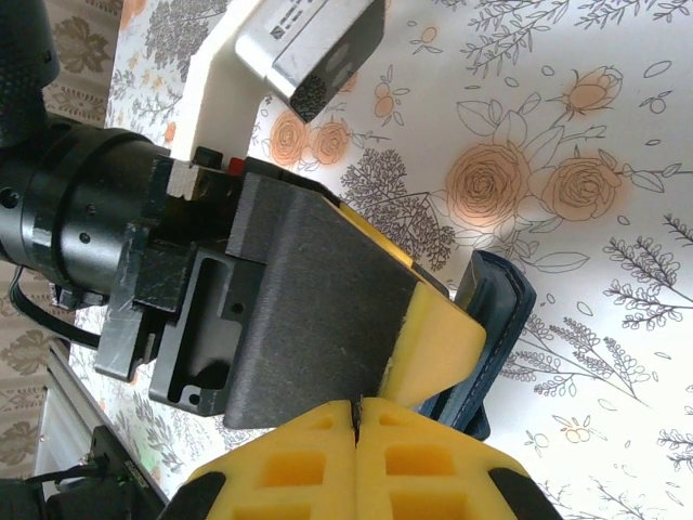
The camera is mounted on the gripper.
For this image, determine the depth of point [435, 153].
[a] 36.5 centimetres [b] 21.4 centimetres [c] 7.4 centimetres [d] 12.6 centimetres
b
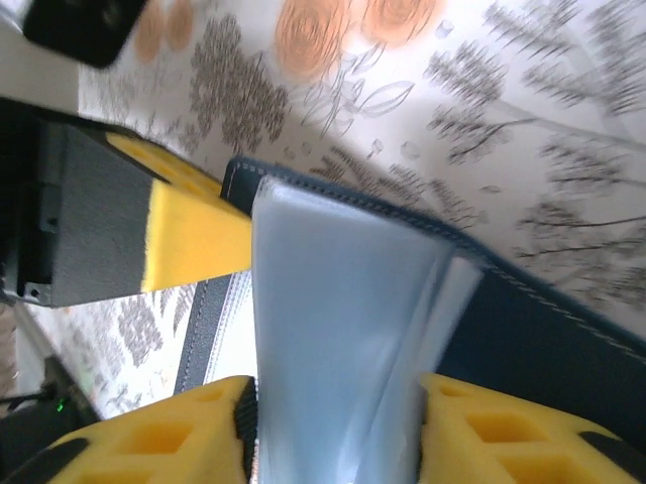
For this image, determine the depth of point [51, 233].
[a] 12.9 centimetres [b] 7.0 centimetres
a
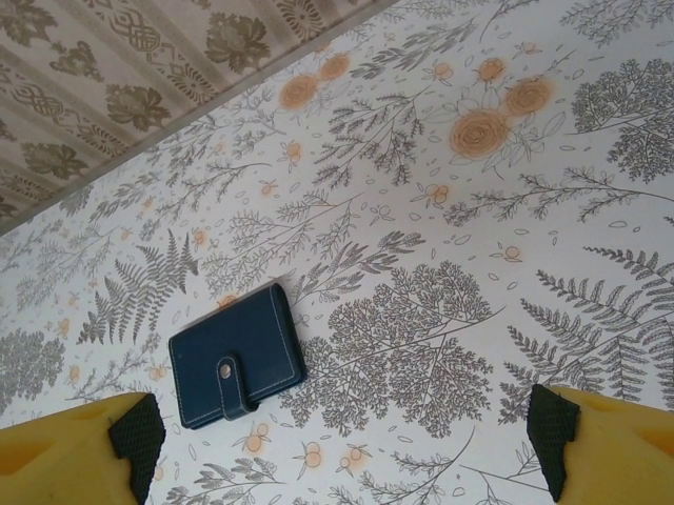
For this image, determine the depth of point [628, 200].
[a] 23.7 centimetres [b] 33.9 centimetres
a
